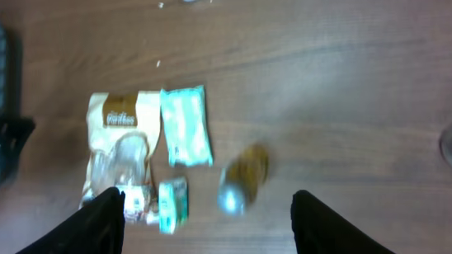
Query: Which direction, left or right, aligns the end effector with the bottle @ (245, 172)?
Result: That's right.
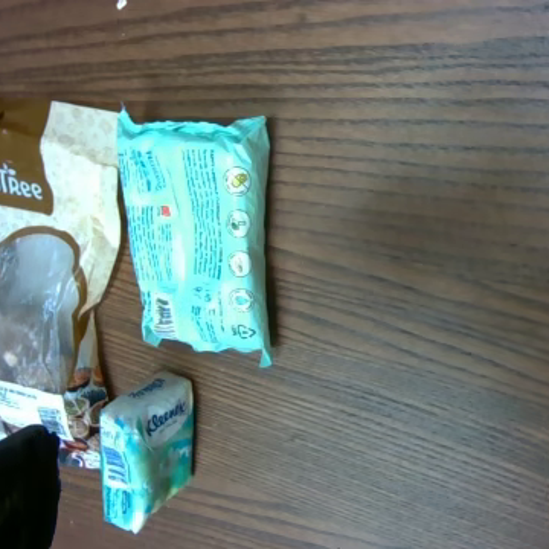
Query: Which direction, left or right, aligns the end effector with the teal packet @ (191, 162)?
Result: That's left.
